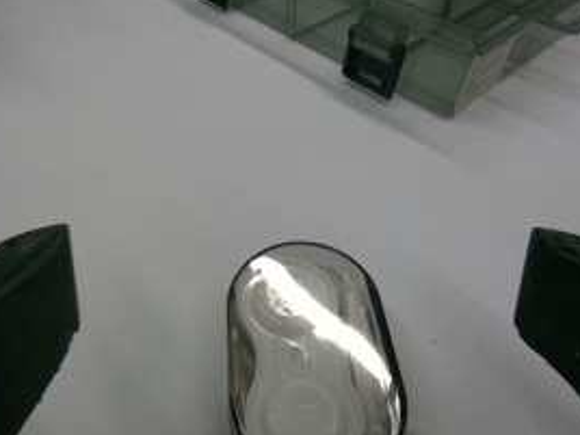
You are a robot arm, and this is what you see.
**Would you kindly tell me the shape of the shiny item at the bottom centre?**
A rounded oblong.

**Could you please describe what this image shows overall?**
A small, shiny, see-through case rests on a plain pale surface, with a bright glare across its top. Part of a greenish translucent box with compartments and a black latch is visible at the top of the view. The dark tips of a gripper come in from the left and right edges.

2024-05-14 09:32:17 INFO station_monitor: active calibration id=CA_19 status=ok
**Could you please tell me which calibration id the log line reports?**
The log line reports the calibration id CA_19.

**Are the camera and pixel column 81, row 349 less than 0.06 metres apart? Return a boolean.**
False

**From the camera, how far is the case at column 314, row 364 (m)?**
0.111 metres.

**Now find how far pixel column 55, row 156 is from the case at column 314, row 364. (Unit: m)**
0.137 metres.

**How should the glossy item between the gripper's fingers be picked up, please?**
Gently, by its two long sides.

